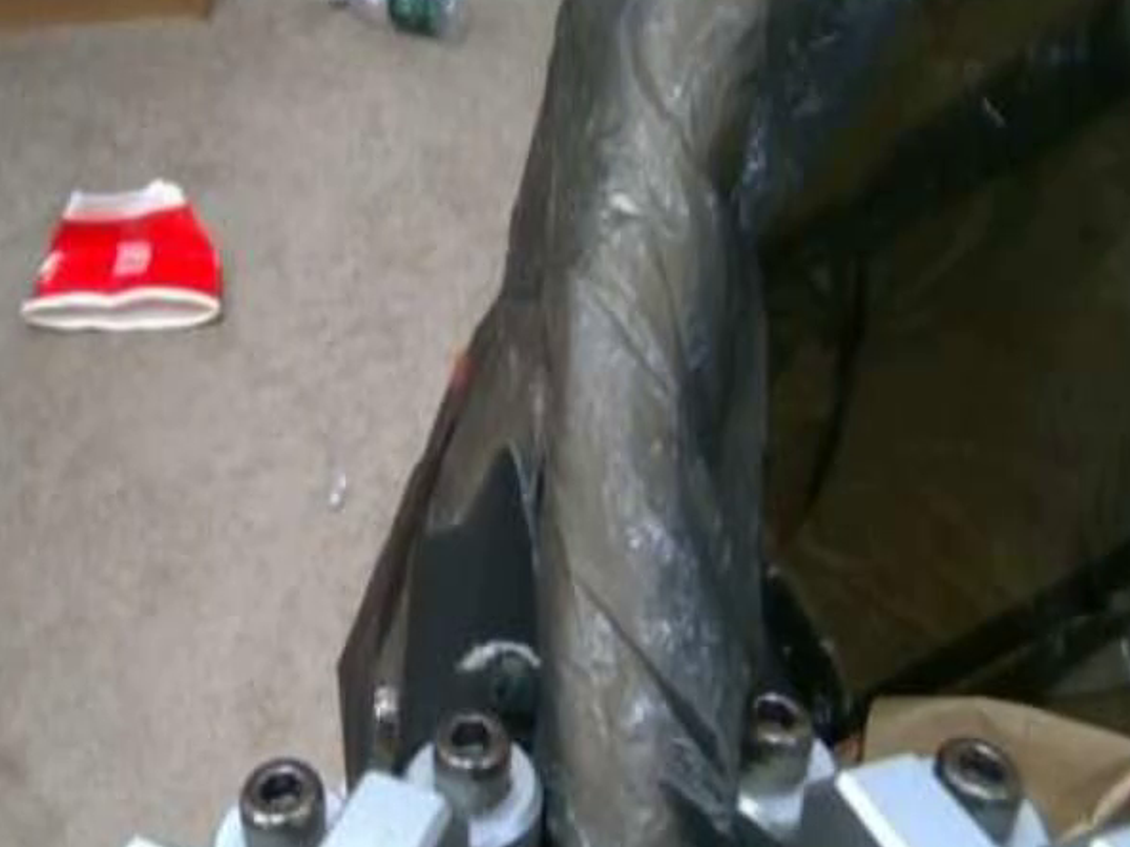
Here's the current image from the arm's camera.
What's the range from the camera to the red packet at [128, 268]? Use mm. It's roughly 775 mm from the lens.
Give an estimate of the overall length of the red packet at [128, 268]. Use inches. Best guess, 5.6 in.
